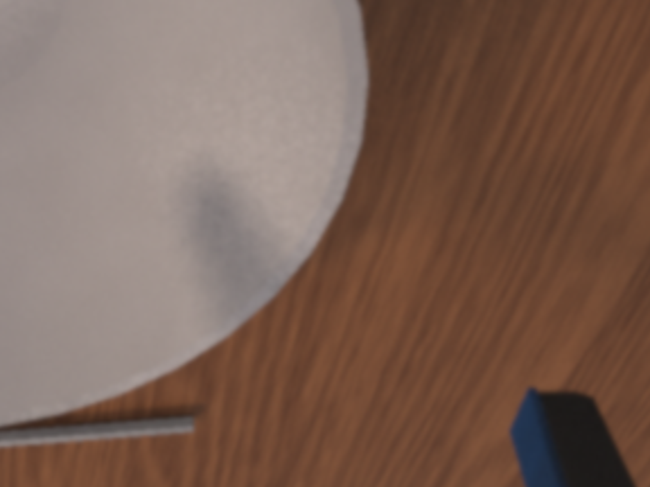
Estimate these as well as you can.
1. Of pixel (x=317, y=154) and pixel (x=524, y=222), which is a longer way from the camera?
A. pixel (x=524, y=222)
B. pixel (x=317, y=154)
A. pixel (x=524, y=222)
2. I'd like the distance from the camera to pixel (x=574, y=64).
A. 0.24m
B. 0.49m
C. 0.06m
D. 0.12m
A. 0.24m
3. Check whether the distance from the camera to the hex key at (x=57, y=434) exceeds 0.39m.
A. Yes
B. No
B. No
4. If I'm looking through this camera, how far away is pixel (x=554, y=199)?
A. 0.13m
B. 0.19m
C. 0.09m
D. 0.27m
D. 0.27m
